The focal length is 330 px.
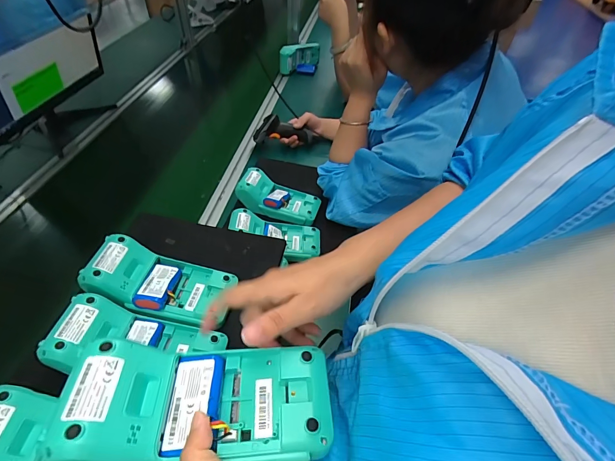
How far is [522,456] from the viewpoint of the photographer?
0.130m

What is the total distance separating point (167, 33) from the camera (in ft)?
4.508

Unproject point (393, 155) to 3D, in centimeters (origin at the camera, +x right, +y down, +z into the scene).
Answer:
(13.3, -11.7, 53.0)

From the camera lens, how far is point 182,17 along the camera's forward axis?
133.6 cm

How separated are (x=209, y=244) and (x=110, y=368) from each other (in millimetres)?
299

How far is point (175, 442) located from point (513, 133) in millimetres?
326

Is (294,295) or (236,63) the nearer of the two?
(294,295)

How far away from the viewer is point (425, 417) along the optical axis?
158 mm

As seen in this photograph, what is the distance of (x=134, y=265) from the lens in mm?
413

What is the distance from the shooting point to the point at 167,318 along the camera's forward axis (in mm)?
395

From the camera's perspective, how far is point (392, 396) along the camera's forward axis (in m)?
0.180

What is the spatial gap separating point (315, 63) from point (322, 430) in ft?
4.076

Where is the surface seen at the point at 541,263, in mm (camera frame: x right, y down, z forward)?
(113, 16, 165)

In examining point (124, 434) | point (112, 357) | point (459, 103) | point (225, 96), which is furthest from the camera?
point (225, 96)

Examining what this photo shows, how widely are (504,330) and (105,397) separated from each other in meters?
0.232

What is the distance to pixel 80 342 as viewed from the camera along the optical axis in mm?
327

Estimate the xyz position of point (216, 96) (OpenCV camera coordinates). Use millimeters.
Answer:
(-488, -710, 1776)

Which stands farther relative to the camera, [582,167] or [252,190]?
[252,190]

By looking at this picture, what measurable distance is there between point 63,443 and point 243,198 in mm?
541

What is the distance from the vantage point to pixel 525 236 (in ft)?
0.506

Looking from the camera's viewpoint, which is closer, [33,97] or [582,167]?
[582,167]

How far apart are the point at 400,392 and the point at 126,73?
1664 mm

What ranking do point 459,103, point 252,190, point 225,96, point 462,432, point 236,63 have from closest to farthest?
point 462,432, point 459,103, point 252,190, point 236,63, point 225,96
